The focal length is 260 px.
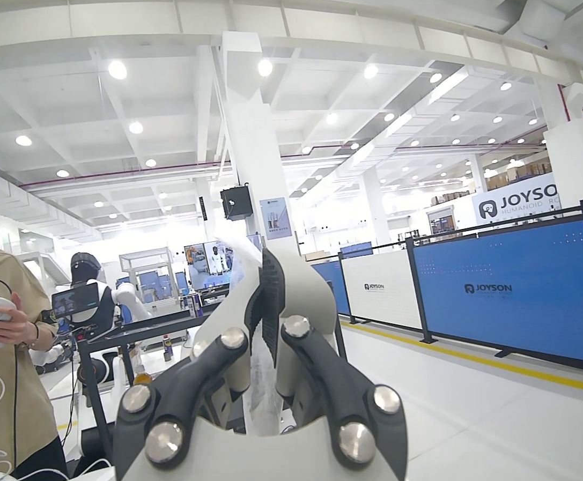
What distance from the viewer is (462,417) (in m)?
1.583

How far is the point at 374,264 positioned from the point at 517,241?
1432mm

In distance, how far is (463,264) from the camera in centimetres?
230.7

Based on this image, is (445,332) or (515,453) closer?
(515,453)

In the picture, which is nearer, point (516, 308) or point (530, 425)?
point (530, 425)

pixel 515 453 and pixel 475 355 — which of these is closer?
pixel 515 453

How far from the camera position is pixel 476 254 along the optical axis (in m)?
2.208

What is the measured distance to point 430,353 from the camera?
2.522m

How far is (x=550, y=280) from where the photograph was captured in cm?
180.9

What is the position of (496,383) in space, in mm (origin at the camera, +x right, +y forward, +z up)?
(1467, 1851, -1030)

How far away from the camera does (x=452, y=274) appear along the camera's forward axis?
2403mm

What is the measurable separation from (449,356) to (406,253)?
1.012 meters

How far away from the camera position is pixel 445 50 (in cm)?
462.6

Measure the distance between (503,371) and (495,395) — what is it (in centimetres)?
35.7

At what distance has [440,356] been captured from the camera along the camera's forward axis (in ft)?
7.894

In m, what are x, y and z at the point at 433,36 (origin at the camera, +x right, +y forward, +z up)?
(2.441, 4.583, 3.496)

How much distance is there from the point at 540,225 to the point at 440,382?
1344mm

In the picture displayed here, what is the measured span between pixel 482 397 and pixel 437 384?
310 mm

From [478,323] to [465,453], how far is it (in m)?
1.246

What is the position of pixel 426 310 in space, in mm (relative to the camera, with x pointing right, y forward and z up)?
(1349, 2686, -730)

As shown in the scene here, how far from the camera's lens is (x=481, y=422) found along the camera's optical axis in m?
1.517
